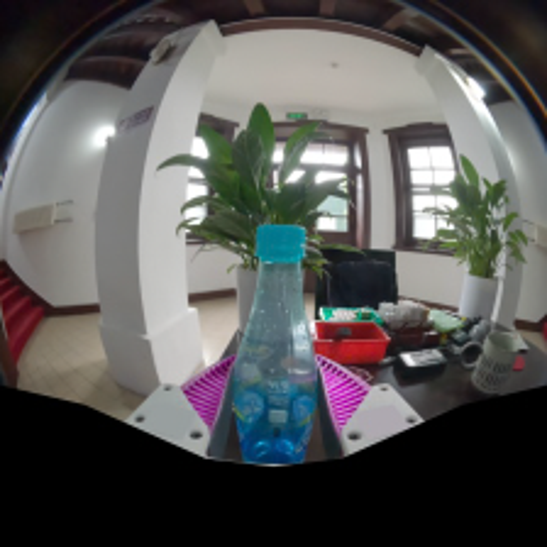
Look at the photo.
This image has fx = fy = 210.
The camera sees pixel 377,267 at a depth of 89 centimetres.
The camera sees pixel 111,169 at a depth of 82 centimetres.
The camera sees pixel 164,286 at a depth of 110 centimetres.
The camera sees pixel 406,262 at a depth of 297 centimetres.
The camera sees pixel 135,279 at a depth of 88 centimetres.
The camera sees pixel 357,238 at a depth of 331 centimetres.
